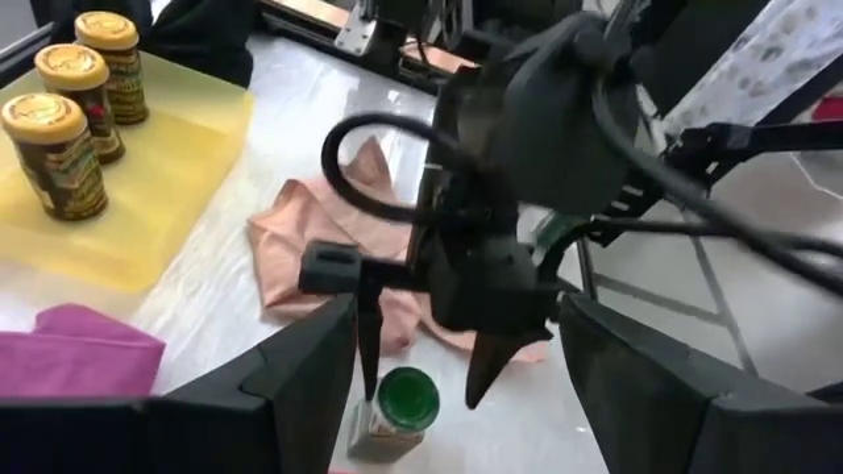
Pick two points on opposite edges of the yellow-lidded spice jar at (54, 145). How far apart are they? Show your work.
Physical size ≈ 11.5 cm
Edge pixels: (31, 93), (87, 218)
Size in pixels = √((87 − 31)² + (218 − 93)²) = 137 px
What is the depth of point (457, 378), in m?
0.438
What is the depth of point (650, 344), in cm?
7.5
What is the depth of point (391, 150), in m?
0.625
